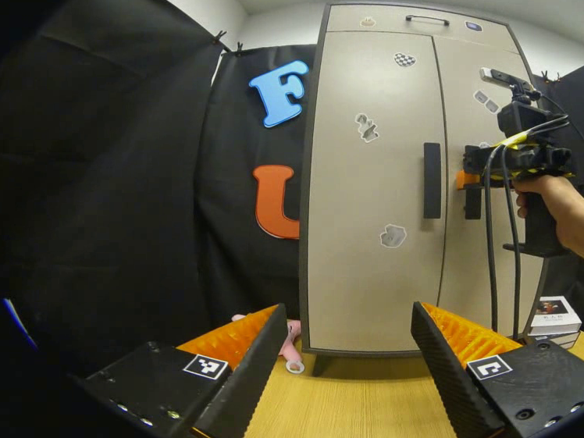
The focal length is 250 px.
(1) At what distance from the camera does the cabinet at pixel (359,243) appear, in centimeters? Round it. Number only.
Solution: 40
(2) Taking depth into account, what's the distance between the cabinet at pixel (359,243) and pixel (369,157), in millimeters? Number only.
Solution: 163
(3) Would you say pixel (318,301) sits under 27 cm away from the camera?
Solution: No.
